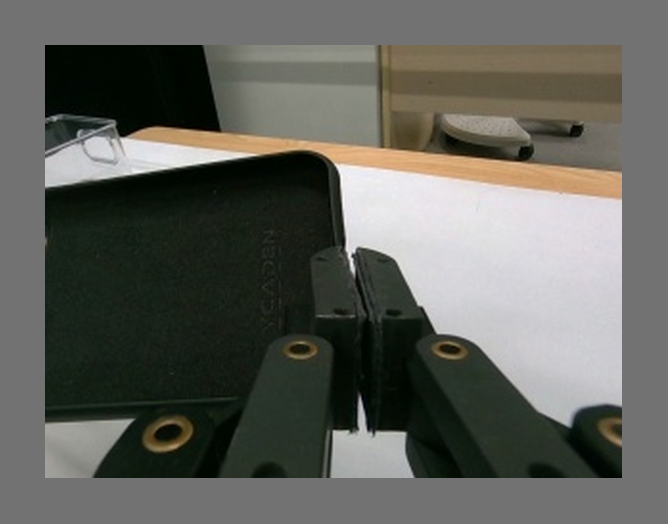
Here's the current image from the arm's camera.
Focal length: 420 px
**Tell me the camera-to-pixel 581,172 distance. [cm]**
40.4

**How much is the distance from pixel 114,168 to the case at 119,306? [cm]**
33.7

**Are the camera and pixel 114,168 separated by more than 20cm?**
Yes

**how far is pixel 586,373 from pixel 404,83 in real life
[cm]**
135.7

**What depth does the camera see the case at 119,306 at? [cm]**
10.5

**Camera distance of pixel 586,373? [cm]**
20.6

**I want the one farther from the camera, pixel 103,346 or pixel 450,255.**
pixel 450,255

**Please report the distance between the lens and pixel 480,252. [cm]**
28.8

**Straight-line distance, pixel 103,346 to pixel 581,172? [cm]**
43.4

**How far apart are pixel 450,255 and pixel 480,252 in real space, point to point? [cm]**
2.0

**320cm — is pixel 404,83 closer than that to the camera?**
Yes

